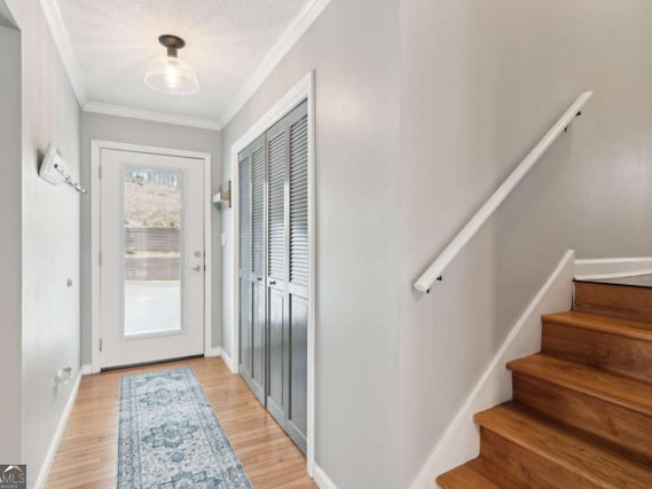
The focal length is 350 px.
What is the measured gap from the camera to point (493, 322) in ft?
5.08

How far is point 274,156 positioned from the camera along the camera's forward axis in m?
2.49

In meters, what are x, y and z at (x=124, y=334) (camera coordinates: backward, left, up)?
(-3.39, 1.99, -0.89)

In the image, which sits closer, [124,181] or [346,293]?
[346,293]

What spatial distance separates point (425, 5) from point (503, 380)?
159 centimetres

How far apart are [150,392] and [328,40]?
2.92 meters

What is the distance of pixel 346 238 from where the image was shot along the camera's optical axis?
5.23ft

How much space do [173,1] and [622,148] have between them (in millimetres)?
2662

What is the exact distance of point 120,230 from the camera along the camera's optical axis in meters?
3.37

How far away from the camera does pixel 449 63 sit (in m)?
1.38

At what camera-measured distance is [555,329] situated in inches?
66.9

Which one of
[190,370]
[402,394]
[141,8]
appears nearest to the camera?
[402,394]

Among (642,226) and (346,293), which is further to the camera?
(642,226)

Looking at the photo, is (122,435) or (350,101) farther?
(122,435)

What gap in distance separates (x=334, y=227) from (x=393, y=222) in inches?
17.8

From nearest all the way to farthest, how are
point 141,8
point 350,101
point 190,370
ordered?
1. point 350,101
2. point 141,8
3. point 190,370

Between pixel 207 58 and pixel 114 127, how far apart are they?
1.53 metres

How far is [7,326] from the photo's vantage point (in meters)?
1.39

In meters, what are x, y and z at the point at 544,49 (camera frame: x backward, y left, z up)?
(-1.70, -1.06, 0.94)

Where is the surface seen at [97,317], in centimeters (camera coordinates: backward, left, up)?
(-327, 218, -70)

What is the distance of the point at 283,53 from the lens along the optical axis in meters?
2.25

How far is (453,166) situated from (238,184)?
2.37m

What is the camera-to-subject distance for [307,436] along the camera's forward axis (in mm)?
1909
